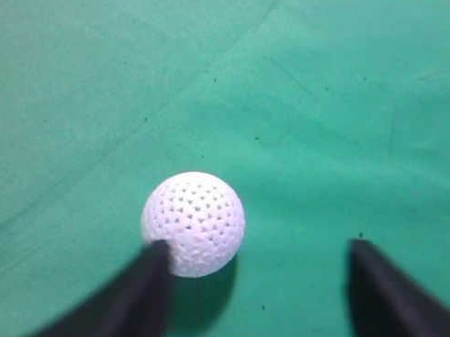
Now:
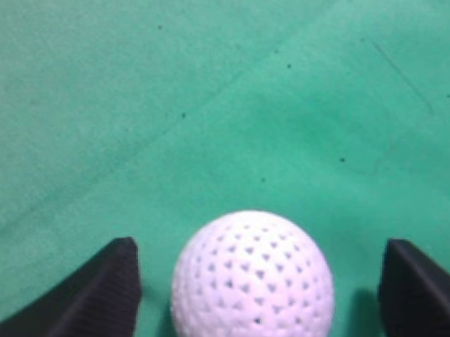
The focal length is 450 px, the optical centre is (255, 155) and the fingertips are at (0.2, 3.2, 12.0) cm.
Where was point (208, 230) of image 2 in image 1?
[161, 185]
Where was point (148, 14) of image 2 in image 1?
[117, 55]
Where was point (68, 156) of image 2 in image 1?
[71, 154]
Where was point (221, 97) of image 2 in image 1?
[170, 105]
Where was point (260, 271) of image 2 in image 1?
[190, 200]
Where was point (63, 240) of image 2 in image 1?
[71, 208]
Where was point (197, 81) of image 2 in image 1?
[153, 96]
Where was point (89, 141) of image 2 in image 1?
[84, 143]
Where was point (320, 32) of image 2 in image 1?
[235, 55]
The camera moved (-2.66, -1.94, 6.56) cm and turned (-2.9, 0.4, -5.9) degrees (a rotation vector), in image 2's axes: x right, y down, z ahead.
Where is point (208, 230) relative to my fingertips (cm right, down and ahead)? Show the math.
In image 1: (161, 185)
Lens distortion: small
Corrected for the turn = (161, 185) rotated by (2.9, -0.4, 5.9) degrees = (156, 152)
Shift in y = 152 − 230 = -78 px
Pixels from centre = 152 − 155 = -3 px
Depth = (focal length × move down − pixels from centre × move ahead) / shift = (450 × (-1.94) − (-3) × 6.56) / (-78) = (-873 − (-19.68)) / (-78) = -853.32 / (-78) = 10.9 cm
Right of the camera = (x − centre x) × depth / focal length = (208 − 255) × 10.9 / 450 = -1.1 cm
Down from the camera = (y − centre y) × depth / focal length = (230 − 155) × 10.9 / 450 = 1.8 cm
Offset = (right, down, depth) − fingertips = (-1.1, 1.8, 10.9) − (0.2, 3.2, 12.0) = (-1.3, -1.4, -1.1) cm
Is that point where the fingertips would close? maybe
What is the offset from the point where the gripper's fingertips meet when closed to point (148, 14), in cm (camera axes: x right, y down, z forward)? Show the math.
In image 1: (117, 55)
Lens distortion: small
Corrected for the turn = (117, 55) rotated by (2.9, -0.4, 5.9) degrees = (124, 16)
Shift in x = 124 − 148 = -24 px
Pixels from centre = 124 − 255 = -131 px
Depth = (focal length × move right − pixels from centre × move ahead) / shift = (450 × (-2.66) − (-131) × 6.56) / (-24) = (-1197 − (-859.36)) / (-24) = -337.64 / (-24) = 14.1 cm
Right of the camera = (x − centre x) × depth / focal length = (148 − 255) × 14.1 / 450 = -3.4 cm
Down from the camera = (y − centre y) × depth / focal length = (14 − 155) × 14.1 / 450 = -4.4 cm
Offset = (right, down, depth) − fingertips = (-3.4, -4.4, 14.1) − (0.2, 3.2, 12.0) = (-3.6, -7.6, 2.1) cm
Is that point where the fingertips would close? no
